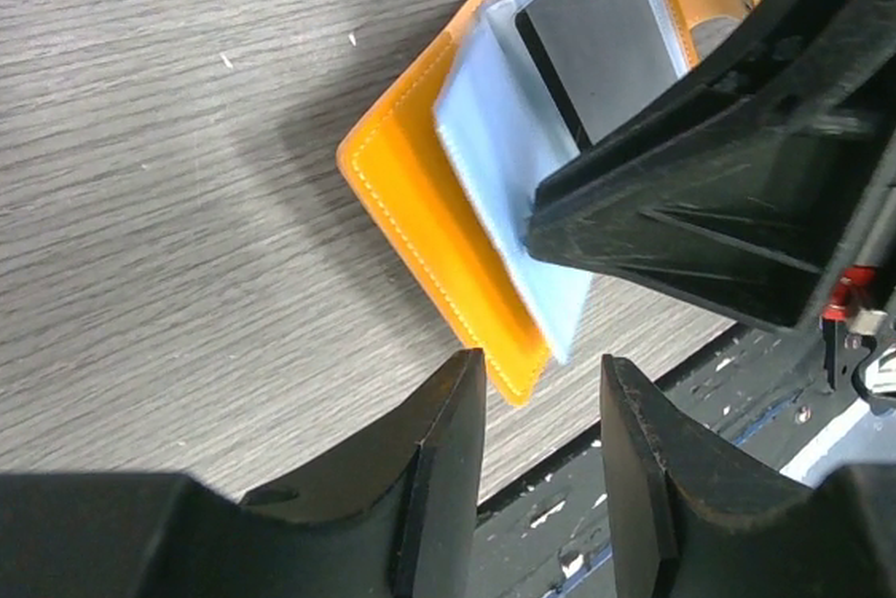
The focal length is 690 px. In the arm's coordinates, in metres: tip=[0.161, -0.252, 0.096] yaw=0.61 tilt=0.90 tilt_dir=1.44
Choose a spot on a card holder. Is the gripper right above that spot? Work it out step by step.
Card holder: at (389, 157)
Where the gripper would land: (361, 286)
Gap right in the picture ≈ -0.005 m (measured in the arm's xy plane; from this camera angle, the point appears right of the landing spot)
Gap up in the picture ≈ 0.041 m
Picture right, in the arm's axes = (cos(yaw), sin(yaw)) = (cos(0.61), sin(0.61)) = (0.820, 0.573)
Picture up, in the arm's axes = (-sin(yaw), cos(yaw)) = (-0.573, 0.820)
Move = gap right × picture right + gap up × picture up = -0.005 × (0.820, 0.573) + 0.041 × (-0.573, 0.820) = (-0.028, 0.031) m
New position = tip + move = (0.161, -0.252) + (-0.028, 0.031) = (0.133, -0.221) m
Distance to move = √((-0.028)² + 0.031²) = 0.042 m
Lined up (within 0.02 m)? 0.042 ≥ 0.02, so no
